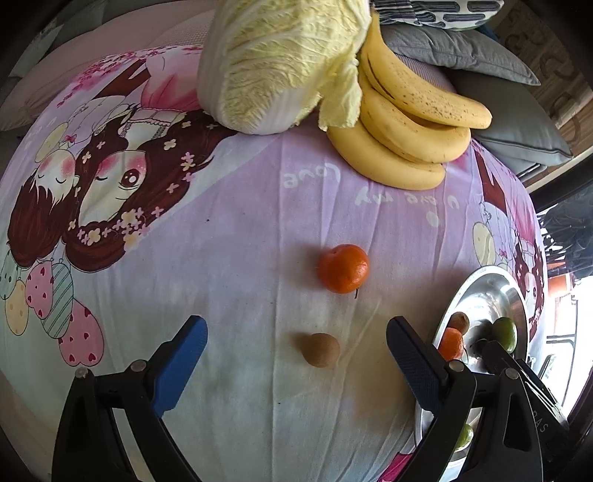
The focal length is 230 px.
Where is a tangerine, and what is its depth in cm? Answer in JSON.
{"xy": [343, 268], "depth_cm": 14.8}
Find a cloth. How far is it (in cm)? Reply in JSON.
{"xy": [141, 215], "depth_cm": 15.3}
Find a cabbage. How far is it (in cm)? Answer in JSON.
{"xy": [260, 72], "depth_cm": 10.4}
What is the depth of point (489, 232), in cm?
22.3
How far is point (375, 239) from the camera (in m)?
0.19
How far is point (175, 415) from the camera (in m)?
0.12
